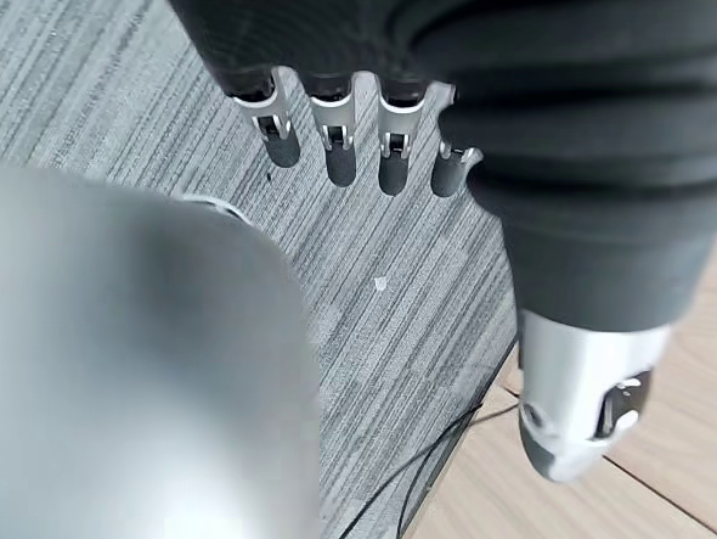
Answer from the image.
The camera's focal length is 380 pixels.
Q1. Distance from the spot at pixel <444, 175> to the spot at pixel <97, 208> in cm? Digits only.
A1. 11.8

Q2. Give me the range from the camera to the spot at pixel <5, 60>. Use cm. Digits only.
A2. 50.6

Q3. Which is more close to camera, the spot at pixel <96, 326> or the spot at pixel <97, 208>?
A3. spot at pixel <96, 326>

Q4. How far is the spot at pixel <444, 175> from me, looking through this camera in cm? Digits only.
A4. 15.4

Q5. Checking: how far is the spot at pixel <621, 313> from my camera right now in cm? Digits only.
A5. 5.2

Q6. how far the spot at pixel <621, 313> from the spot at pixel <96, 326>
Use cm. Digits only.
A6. 9.8

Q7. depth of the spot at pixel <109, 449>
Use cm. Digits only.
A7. 7.3

